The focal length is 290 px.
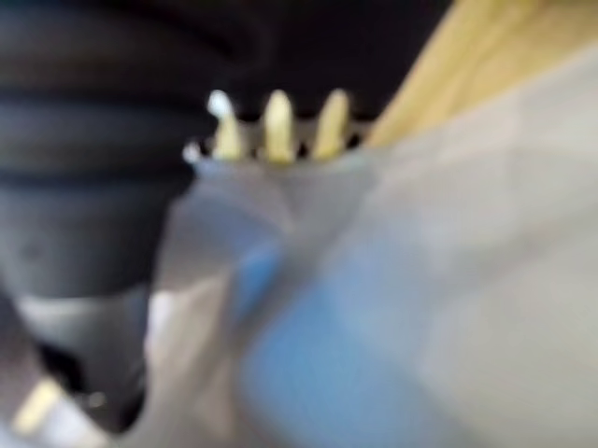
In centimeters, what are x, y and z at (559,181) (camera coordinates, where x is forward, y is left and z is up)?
(15.7, -14.6, 3.0)

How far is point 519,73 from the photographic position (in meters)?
0.16

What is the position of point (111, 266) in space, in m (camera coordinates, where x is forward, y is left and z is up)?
(0.065, 0.038, -0.006)

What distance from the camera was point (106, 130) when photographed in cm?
4.9

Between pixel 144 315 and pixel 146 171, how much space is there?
42 millimetres

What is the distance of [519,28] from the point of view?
0.551 ft

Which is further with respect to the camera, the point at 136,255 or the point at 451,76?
the point at 451,76

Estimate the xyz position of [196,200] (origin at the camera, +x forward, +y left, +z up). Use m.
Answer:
(0.120, 0.036, 0.016)

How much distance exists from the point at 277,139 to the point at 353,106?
3.5 cm

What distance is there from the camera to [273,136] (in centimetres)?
11.0

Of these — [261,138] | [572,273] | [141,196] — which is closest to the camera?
[141,196]

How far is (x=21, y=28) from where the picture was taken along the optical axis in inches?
1.49

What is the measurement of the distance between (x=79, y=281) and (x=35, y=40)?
0.149 ft

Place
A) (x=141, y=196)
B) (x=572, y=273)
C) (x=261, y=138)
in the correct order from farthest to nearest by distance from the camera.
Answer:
(x=572, y=273) → (x=261, y=138) → (x=141, y=196)

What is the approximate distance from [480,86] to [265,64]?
16.9 cm

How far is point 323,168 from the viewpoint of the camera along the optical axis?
133 millimetres

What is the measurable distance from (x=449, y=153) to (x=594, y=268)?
8.9cm

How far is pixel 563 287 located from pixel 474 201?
0.06 m

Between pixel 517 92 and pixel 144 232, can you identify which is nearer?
pixel 144 232

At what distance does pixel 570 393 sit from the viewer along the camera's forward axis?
0.433 ft

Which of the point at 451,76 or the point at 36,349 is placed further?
the point at 451,76

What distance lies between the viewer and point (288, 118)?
10.1 cm

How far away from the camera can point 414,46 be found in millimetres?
63
